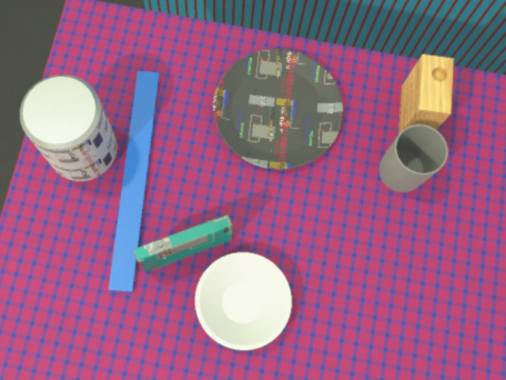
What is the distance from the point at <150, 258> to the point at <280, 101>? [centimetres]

23.4 cm

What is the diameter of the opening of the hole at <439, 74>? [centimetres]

1.6 cm

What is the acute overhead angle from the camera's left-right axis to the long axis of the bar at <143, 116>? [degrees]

86°

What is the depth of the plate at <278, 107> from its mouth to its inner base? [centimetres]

0.8 cm

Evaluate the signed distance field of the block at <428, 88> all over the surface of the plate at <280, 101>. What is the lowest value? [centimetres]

6.4 cm

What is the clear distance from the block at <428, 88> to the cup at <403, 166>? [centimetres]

1.3 cm

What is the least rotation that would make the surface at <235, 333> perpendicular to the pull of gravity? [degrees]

43°

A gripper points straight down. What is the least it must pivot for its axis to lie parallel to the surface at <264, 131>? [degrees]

90°

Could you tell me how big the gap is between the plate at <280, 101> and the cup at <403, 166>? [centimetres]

5.4 cm

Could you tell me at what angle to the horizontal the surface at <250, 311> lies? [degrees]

0°

